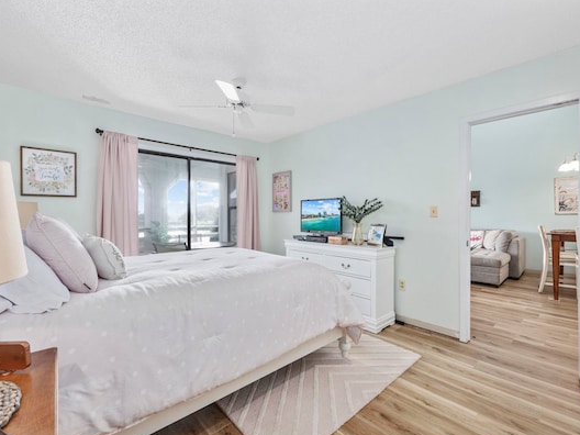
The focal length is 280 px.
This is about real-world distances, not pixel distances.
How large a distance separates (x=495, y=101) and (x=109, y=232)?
4.25 meters

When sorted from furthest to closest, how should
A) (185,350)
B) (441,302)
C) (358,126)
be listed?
(358,126)
(441,302)
(185,350)

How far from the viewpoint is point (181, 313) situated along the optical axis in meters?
1.40

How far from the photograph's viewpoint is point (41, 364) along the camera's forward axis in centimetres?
89

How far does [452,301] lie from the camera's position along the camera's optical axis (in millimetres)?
2741

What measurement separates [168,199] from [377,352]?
3.37 meters

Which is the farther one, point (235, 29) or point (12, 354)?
point (235, 29)

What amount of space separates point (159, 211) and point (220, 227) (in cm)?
101

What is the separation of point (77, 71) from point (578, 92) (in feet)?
13.4

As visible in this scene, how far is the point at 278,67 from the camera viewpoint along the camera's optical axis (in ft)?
7.85

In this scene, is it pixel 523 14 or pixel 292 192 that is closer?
pixel 523 14

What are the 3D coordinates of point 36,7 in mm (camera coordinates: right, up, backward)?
(-1532, 1272, -1712)

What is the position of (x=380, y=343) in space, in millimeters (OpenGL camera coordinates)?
(853, -1186, -2632)

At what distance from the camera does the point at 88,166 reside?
3292 millimetres

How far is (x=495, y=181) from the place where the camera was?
5.81m

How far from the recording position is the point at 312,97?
3.02 metres

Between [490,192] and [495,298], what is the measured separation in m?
2.89

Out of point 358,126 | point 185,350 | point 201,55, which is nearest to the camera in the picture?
point 185,350

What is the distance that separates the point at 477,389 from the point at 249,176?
12.8 feet

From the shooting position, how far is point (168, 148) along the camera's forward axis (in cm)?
395

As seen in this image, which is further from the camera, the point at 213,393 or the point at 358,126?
the point at 358,126

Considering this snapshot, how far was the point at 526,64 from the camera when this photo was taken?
2354 mm

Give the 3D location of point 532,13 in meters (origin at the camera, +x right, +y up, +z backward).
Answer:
(1.53, 1.29, -1.78)
